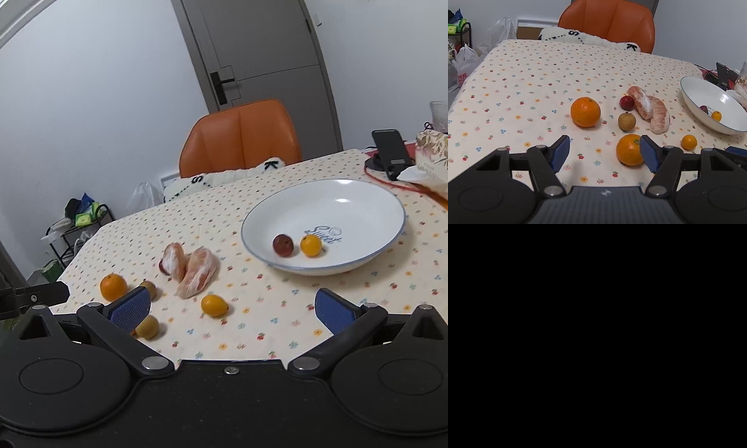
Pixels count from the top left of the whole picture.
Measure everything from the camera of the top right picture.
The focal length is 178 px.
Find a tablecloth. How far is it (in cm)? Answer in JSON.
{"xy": [516, 85], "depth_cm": 28.4}
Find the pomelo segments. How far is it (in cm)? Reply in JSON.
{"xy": [649, 108], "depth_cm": 27.6}
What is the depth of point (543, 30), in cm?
76.5
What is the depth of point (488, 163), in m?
0.074
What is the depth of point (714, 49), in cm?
105.8
